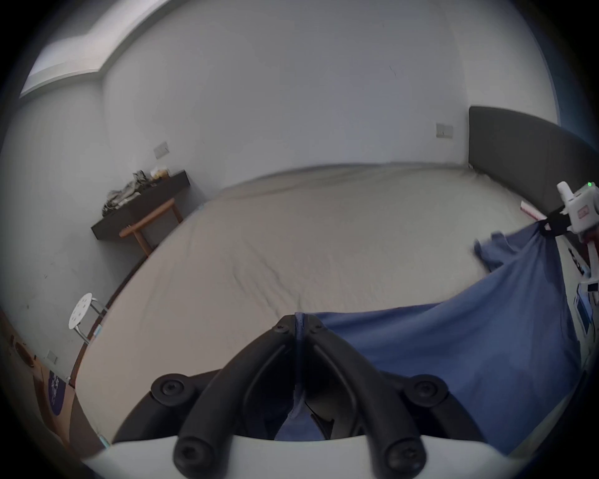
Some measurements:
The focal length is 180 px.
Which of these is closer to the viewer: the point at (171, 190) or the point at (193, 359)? the point at (193, 359)
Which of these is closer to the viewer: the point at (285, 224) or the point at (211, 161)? the point at (285, 224)
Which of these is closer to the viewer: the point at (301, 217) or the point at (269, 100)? the point at (301, 217)
